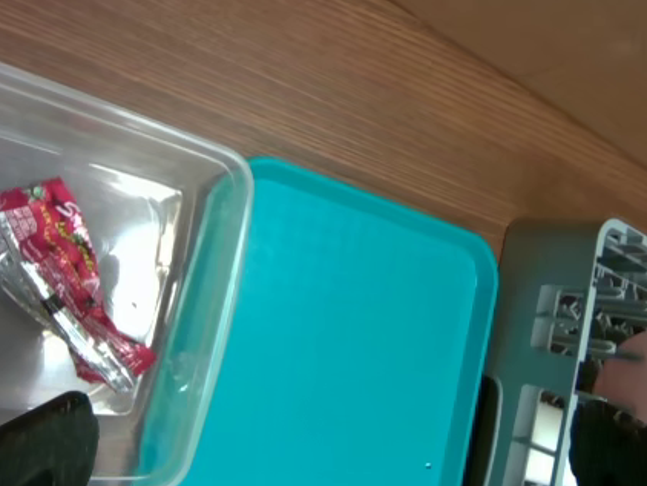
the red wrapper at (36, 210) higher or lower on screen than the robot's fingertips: higher
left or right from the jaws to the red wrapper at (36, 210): left
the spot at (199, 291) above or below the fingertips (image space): above
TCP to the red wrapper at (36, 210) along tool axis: 194 mm
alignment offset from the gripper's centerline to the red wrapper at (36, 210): 173 mm to the left and 37 mm down
